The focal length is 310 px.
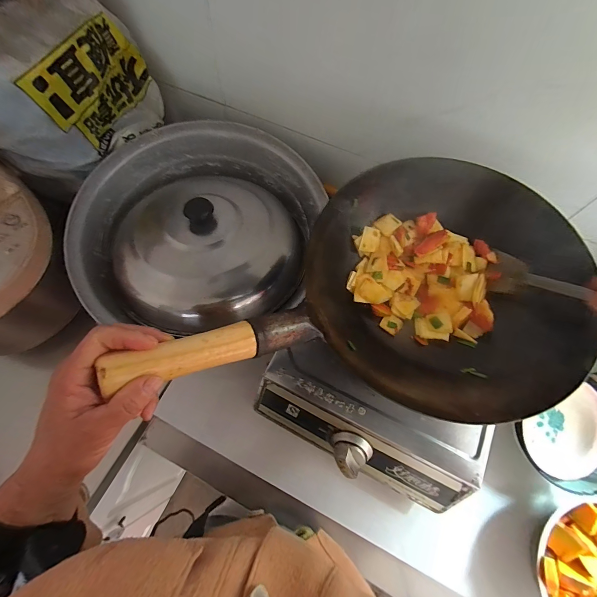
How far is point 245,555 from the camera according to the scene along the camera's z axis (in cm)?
19.2

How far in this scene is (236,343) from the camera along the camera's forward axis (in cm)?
26.9

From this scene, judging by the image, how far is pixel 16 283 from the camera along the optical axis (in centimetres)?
36.5

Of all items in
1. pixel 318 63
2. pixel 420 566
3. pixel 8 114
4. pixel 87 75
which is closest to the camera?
pixel 8 114

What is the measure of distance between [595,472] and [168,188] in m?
0.740

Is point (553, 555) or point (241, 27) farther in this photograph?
point (241, 27)

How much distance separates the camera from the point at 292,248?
0.479 metres

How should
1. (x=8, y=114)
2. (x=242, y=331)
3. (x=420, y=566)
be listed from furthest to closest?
(x=420, y=566) → (x=8, y=114) → (x=242, y=331)

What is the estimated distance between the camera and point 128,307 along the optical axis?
0.447m

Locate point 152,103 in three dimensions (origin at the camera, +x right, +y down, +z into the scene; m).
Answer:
(-0.252, -0.335, 0.524)

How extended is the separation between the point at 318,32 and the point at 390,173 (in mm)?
342

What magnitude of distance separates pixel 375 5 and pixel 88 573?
2.481ft

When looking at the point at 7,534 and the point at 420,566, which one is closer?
the point at 7,534

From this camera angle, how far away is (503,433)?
509mm

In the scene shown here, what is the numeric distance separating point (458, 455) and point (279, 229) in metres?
0.379

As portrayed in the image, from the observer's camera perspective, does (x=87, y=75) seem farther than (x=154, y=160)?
No

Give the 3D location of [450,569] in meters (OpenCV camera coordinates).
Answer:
(0.216, 0.385, 0.454)

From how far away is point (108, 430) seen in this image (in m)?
0.210

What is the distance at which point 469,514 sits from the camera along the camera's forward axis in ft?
1.552

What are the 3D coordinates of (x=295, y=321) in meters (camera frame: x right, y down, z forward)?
(-0.003, 0.022, 0.300)

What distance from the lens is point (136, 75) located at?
517 mm

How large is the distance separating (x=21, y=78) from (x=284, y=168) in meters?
0.354

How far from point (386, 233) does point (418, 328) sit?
134mm
